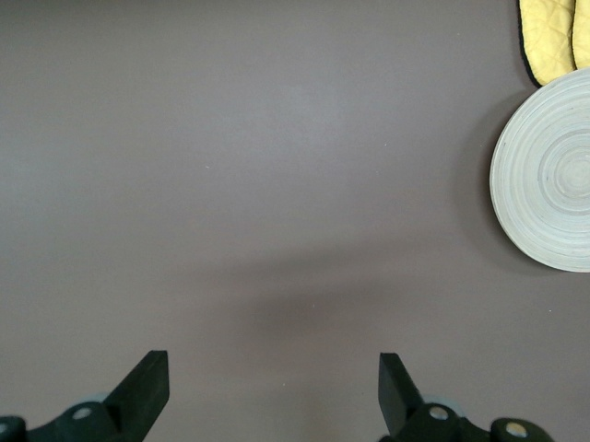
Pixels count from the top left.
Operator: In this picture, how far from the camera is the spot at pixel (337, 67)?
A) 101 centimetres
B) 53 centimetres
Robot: B
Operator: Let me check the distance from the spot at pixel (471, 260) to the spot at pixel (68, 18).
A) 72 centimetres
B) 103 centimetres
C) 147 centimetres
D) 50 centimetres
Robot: A
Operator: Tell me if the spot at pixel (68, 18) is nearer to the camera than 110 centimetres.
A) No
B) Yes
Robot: B
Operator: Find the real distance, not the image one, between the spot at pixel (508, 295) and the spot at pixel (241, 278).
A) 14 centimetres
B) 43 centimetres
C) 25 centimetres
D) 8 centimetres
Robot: B
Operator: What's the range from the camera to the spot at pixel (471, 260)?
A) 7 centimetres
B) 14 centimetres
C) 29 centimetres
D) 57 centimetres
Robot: D
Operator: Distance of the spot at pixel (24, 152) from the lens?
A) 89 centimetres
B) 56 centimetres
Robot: B
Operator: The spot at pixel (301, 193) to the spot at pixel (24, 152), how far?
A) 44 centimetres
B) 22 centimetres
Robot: A
